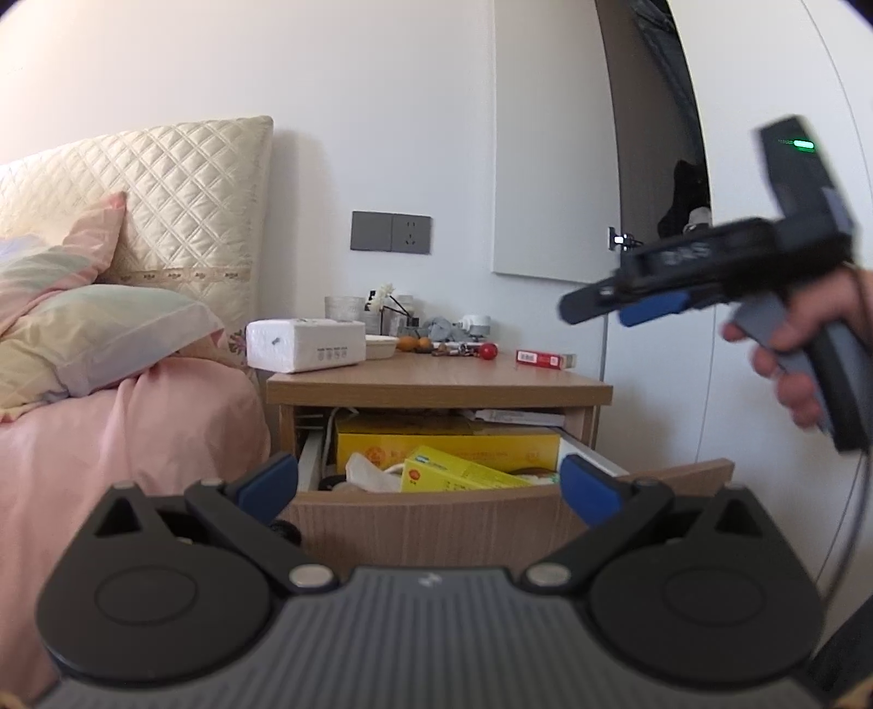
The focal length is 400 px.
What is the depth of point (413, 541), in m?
0.216
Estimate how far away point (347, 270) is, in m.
0.831
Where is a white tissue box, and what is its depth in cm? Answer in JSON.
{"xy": [277, 346], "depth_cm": 43.7}
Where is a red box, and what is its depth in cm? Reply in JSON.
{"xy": [550, 360], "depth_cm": 60.3}
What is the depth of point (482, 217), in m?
0.879
